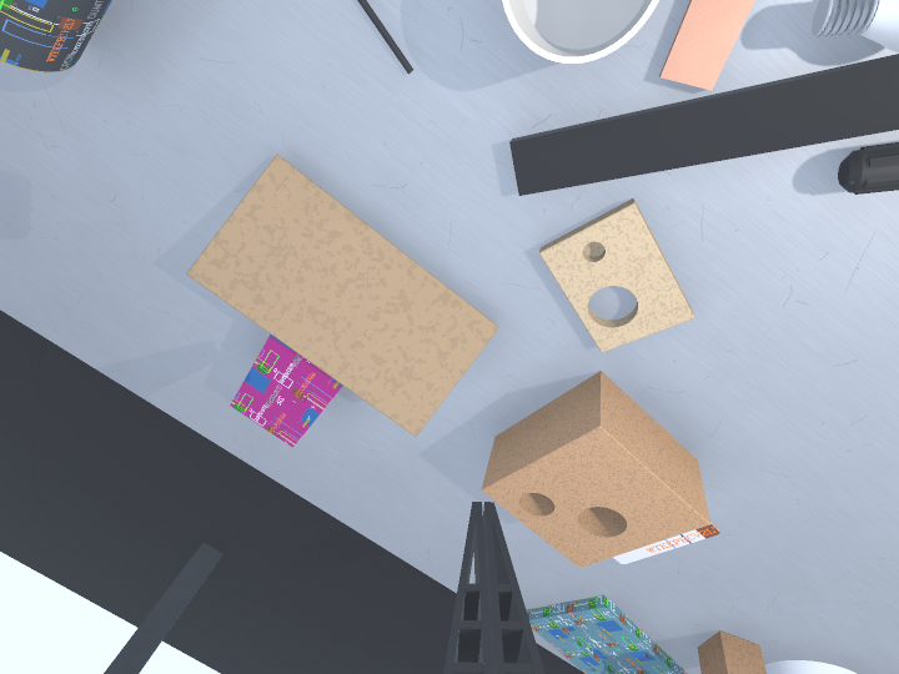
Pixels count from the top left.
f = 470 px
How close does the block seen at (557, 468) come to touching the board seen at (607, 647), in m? Around 0.115 m.
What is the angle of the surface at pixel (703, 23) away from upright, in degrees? Around 90 deg.
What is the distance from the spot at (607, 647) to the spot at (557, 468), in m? Around 0.295 m.
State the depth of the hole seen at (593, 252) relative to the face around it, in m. Around 0.007 m.
